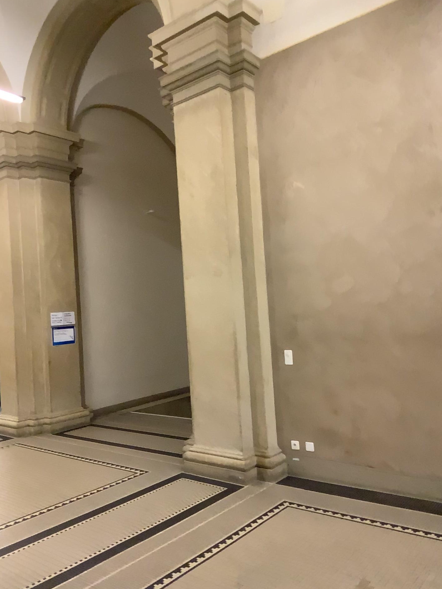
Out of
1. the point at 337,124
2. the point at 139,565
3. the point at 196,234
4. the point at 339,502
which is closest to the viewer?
the point at 139,565

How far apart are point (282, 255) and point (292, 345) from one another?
89 centimetres

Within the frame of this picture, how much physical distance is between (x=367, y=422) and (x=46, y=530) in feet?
9.24

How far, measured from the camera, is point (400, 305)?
4274 mm

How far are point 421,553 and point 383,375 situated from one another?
4.93ft

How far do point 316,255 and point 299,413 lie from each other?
60.9 inches

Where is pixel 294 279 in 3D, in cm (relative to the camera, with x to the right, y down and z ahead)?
(73, -15, 490)

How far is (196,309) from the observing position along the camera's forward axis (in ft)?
16.1

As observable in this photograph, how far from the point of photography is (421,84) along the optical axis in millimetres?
4099

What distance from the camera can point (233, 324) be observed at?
16.3ft

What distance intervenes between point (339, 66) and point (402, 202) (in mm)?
1441

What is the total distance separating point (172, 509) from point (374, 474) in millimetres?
1783

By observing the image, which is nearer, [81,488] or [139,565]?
[139,565]

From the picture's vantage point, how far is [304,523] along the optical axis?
3.75 metres

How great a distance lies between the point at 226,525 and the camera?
3.78m

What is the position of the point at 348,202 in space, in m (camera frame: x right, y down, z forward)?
(1.16, -0.84, 4.54)

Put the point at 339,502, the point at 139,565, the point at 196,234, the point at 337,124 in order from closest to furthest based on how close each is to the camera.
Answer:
the point at 139,565 < the point at 339,502 < the point at 337,124 < the point at 196,234

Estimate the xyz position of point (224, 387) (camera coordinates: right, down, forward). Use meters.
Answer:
(0.03, 0.93, 4.99)

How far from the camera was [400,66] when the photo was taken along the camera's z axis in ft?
13.8

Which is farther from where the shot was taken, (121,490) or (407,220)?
(121,490)

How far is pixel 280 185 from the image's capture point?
498 centimetres

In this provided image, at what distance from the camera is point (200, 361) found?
498 centimetres

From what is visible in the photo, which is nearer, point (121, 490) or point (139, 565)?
point (139, 565)
